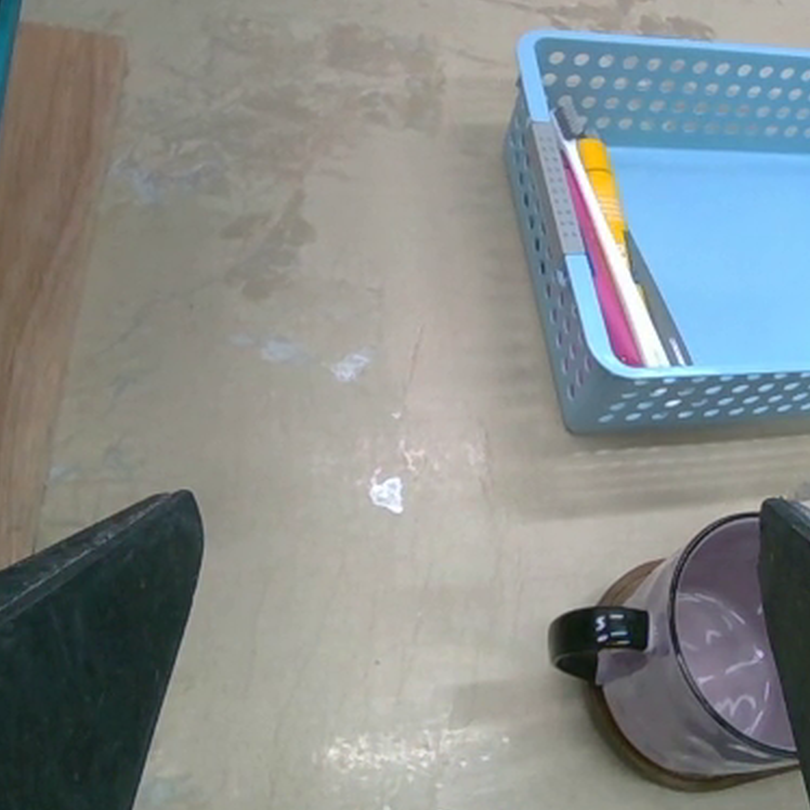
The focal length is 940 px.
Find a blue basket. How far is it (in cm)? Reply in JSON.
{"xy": [789, 150], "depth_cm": 62.5}
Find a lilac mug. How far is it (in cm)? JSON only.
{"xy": [668, 648], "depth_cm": 32.2}
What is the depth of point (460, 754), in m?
0.40
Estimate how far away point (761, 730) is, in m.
0.39
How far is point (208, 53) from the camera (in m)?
0.54
